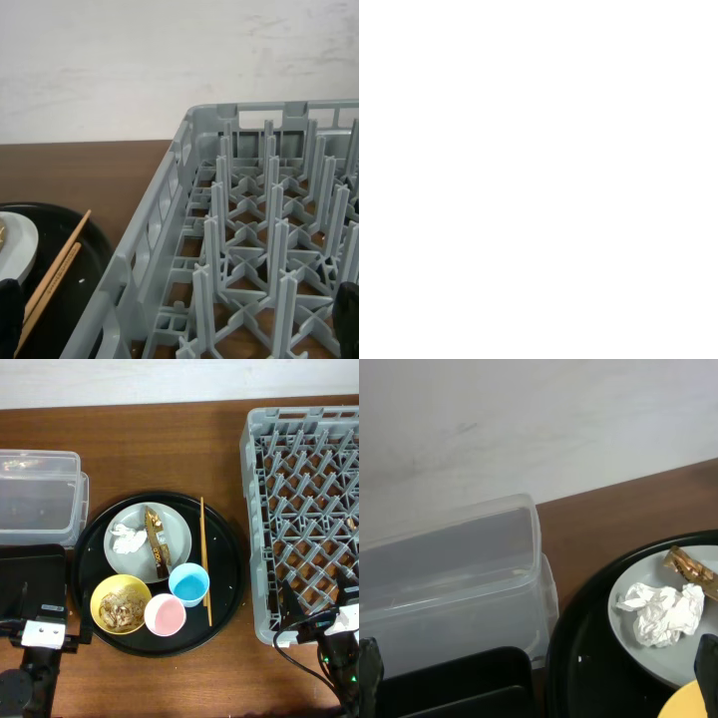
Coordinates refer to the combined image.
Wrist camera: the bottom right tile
What's the sideways correction so the jaws line up with the tissue at (659,612)? Measure in centimeters.
right 10.6 centimeters
How far away does the tissue at (659,612) sit from the point where this was shot? Measure in centimeters.
28.9 centimeters
